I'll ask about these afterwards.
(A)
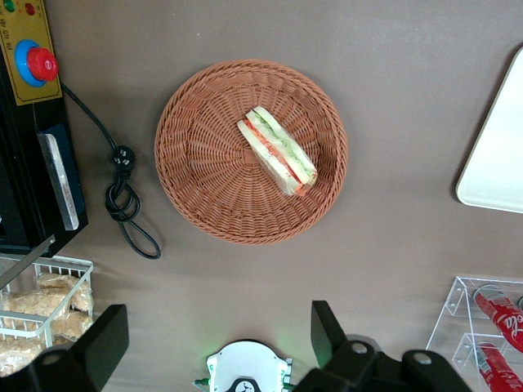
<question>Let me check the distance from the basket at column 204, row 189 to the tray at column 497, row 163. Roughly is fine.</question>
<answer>50 centimetres</answer>
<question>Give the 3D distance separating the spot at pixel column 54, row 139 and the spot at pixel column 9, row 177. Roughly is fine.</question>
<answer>7 centimetres</answer>
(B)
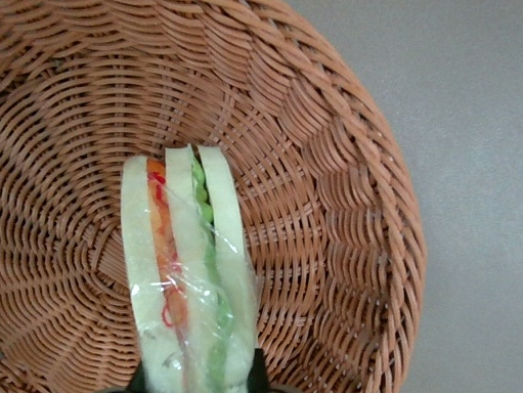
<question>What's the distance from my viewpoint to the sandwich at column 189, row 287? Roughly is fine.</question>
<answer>15 centimetres</answer>
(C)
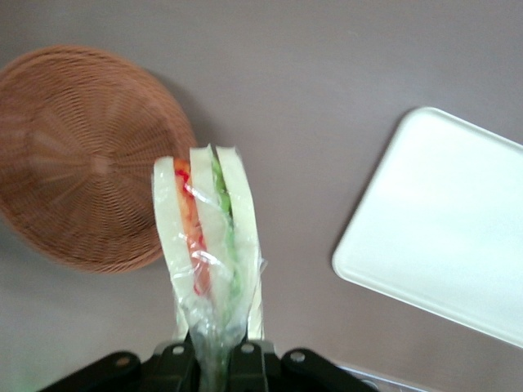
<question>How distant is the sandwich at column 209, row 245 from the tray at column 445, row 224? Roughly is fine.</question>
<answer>42 centimetres</answer>
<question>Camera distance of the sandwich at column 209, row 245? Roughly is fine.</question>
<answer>15 centimetres</answer>
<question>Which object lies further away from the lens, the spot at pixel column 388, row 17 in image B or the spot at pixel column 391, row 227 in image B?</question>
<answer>The spot at pixel column 388, row 17 in image B</answer>
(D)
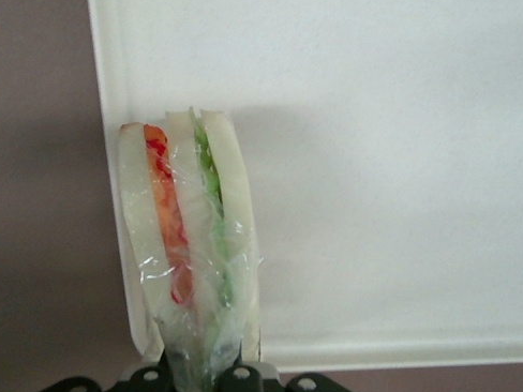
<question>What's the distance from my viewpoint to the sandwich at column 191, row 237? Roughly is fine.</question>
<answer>15 centimetres</answer>
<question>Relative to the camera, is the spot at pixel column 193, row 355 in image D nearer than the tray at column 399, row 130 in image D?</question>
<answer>Yes</answer>
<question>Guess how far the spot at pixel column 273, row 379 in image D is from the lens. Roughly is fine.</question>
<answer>12 centimetres</answer>
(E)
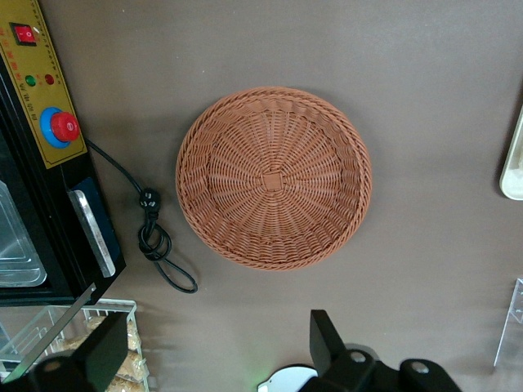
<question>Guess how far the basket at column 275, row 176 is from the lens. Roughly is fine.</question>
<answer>51 centimetres</answer>
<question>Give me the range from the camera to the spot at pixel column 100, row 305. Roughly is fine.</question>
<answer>66 centimetres</answer>
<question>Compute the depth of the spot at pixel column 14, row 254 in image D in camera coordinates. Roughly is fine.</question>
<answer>25 centimetres</answer>
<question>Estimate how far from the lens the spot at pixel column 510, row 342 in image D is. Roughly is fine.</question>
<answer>27 centimetres</answer>
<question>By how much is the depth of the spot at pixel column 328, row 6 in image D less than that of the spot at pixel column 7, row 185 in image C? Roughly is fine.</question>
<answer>22 centimetres</answer>
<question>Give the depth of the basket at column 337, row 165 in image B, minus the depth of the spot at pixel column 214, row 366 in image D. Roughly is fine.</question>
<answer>6 centimetres</answer>
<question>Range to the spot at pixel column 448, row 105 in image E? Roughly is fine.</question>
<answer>46 centimetres</answer>
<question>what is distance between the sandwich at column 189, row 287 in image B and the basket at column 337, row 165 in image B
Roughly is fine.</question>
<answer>8 centimetres</answer>
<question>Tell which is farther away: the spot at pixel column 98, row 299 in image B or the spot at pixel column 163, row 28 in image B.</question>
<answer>The spot at pixel column 98, row 299 in image B</answer>
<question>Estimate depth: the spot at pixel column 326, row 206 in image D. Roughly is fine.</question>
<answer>24 centimetres</answer>
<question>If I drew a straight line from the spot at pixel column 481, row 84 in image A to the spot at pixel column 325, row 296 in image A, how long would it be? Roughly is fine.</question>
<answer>46 centimetres</answer>
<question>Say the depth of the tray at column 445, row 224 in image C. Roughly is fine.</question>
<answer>45 centimetres</answer>
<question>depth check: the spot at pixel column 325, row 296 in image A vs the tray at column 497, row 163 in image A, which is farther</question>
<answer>The spot at pixel column 325, row 296 in image A</answer>
